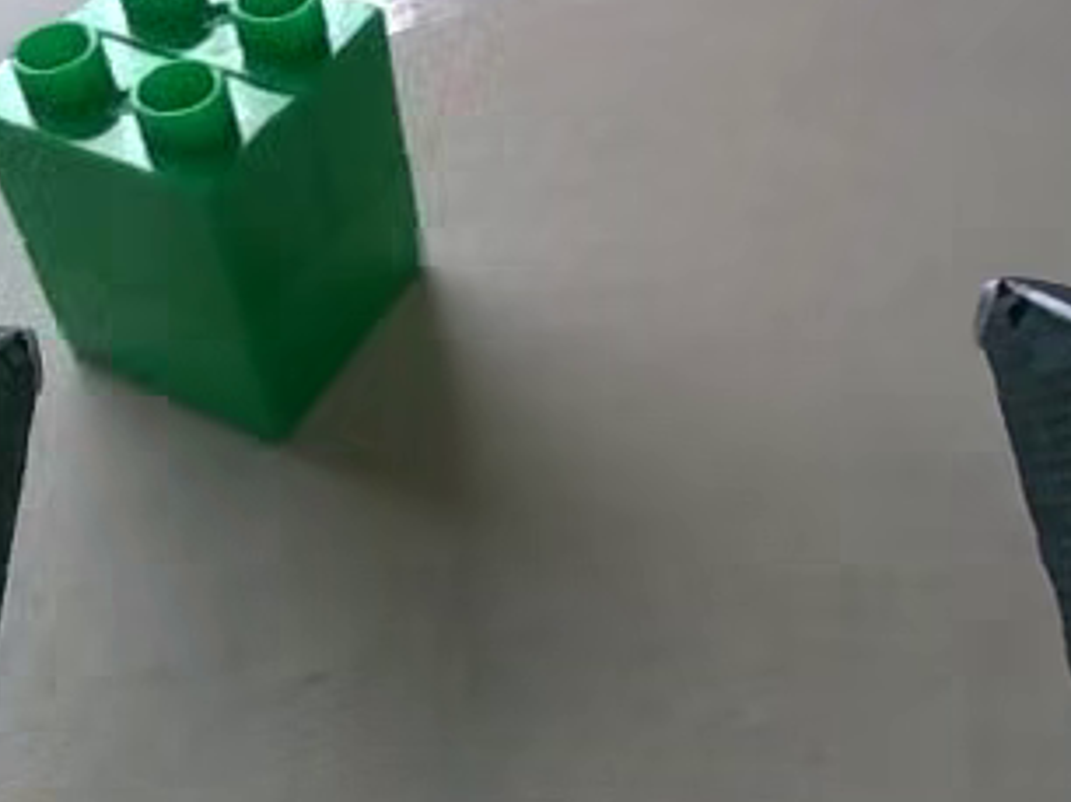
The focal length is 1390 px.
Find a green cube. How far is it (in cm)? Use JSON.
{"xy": [201, 180], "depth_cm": 14.1}
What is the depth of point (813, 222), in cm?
17.8
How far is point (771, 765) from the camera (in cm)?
12.6
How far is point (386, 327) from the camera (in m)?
0.177
